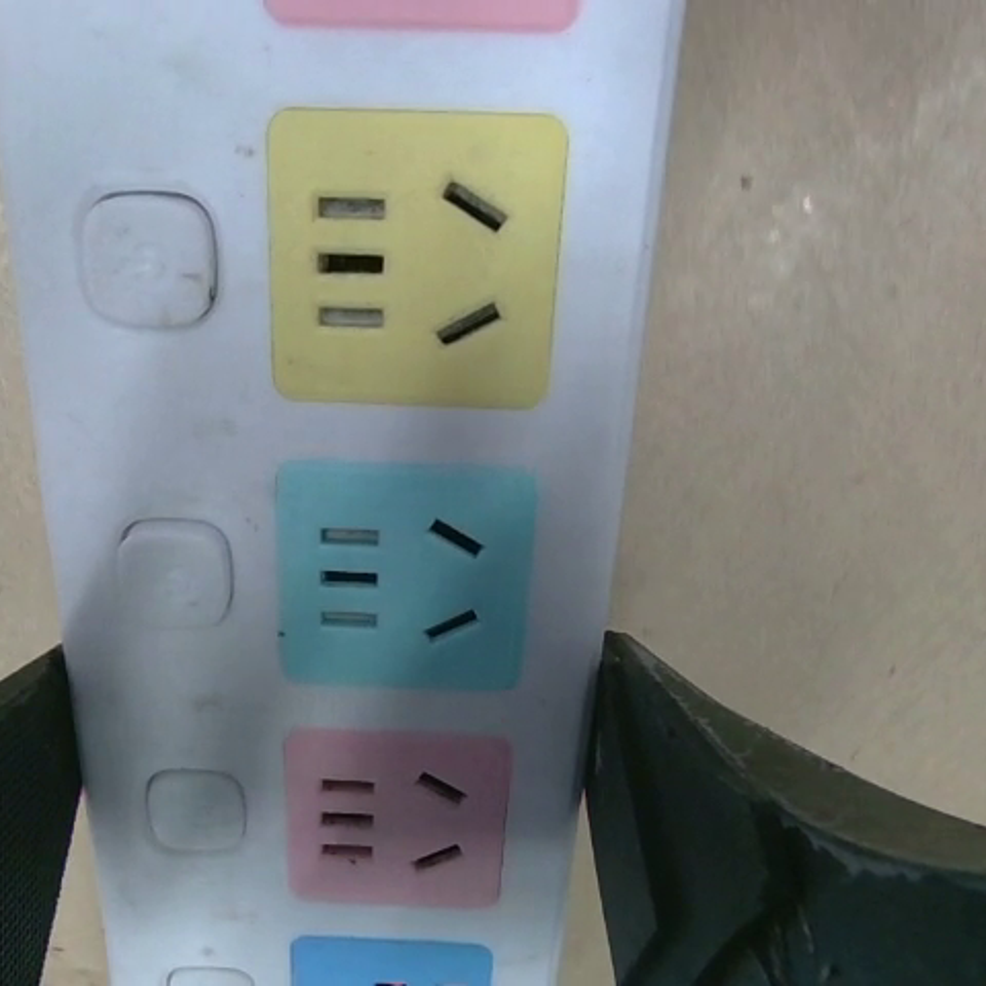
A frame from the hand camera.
Going by the photo, to move the power strip to where the pink socket is, would you go right or left?
=> right
Does the pink socket span less than 12mm in width? Return a boolean.
=> false
which way does the power strip move in the image to get to the pink socket, up or down?
=> down
